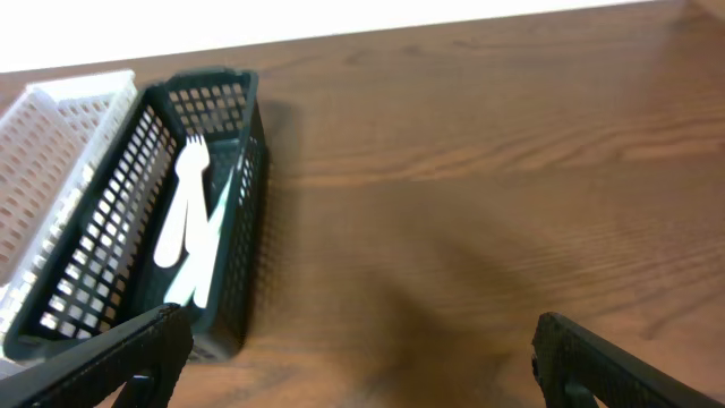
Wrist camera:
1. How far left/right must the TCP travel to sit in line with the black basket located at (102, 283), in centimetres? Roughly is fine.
21 left
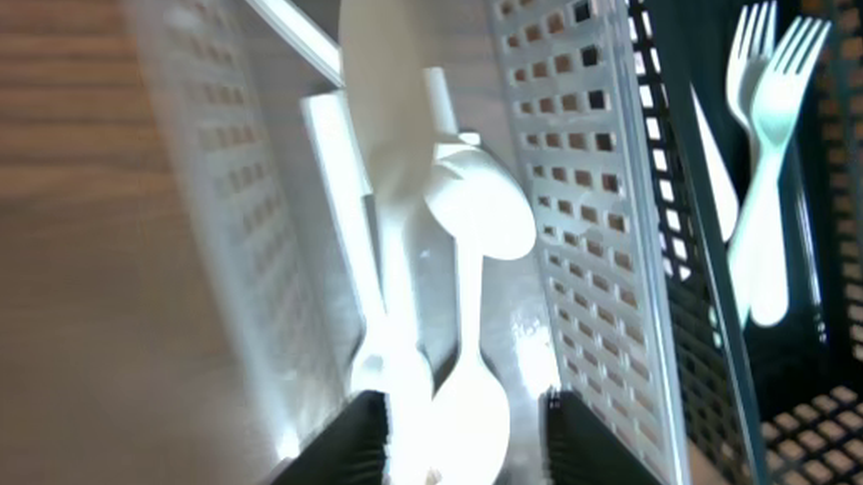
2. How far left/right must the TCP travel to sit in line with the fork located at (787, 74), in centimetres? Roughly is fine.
15 right
